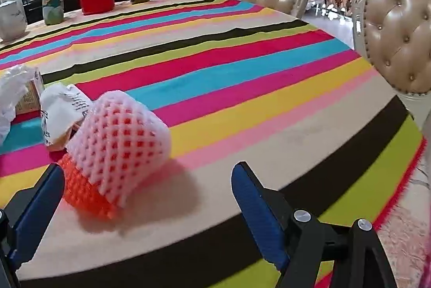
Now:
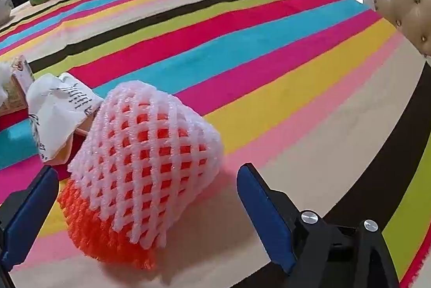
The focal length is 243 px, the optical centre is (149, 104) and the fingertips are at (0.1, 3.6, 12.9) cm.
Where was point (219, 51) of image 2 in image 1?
[197, 80]
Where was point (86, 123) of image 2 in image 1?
[81, 121]
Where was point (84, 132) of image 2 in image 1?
[78, 126]
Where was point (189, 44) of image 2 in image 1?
[174, 73]
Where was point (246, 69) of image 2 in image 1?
[215, 95]
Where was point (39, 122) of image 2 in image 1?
[48, 117]
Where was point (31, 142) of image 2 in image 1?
[39, 130]
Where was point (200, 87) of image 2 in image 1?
[174, 106]
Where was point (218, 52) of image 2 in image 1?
[196, 81]
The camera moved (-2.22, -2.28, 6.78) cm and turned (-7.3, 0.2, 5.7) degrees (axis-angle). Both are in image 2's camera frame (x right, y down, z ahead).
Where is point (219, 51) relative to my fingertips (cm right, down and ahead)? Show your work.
In image 1: (197, 80)
Lens distortion: too large to triangulate
Estimated depth ≈ 28.3 cm
Right of the camera ≈ 8.6 cm
Down from the camera ≈ -6.5 cm
Offset = (right, down, depth) − fingertips = (8.6, -6.5, 28.3) − (0.1, 3.6, 12.9) = (8.5, -10.1, 15.4) cm
Would closing now pinch that exact spot? no
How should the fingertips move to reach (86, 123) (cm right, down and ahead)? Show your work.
In image 1: (81, 121)
Lens distortion: small
With the camera's turn undone = (81, 121) rotated by (7.3, -0.2, -5.7) degrees = (81, 97)
Shift in y = 97 − 123 = -26 px
Pixels from centre = 97 − 104 = -7 px
Depth = (focal length × move down − pixels from centre × move ahead) / shift = (243 × (-2.28) − (-7) × 6.78) / (-26) = (-554.04 − (-47.46)) / (-26) = -506.58 / (-26) = 19.5 cm
Right of the camera ≈ -5.2 cm
Down from the camera ≈ 1.6 cm
Offset = (right, down, depth) − fingertips = (-5.2, 1.6, 19.5) − (0.1, 3.6, 12.9) = (-5.3, -2.0, 6.6) cm
Would closing now pinch that exact spot? no
